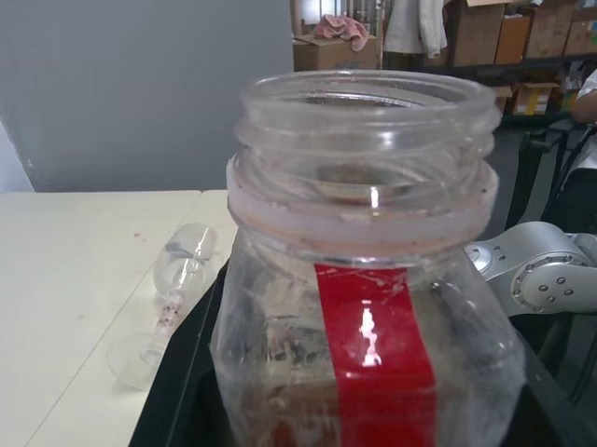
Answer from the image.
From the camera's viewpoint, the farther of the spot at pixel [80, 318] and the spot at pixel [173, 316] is the spot at pixel [80, 318].
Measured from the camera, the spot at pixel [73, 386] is 30cm away.
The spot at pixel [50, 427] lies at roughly 27cm from the camera.
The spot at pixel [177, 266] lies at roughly 36cm from the camera.
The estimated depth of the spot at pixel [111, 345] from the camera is 34cm.
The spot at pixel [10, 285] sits 42cm from the camera.
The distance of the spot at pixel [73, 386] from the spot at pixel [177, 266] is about 13cm.
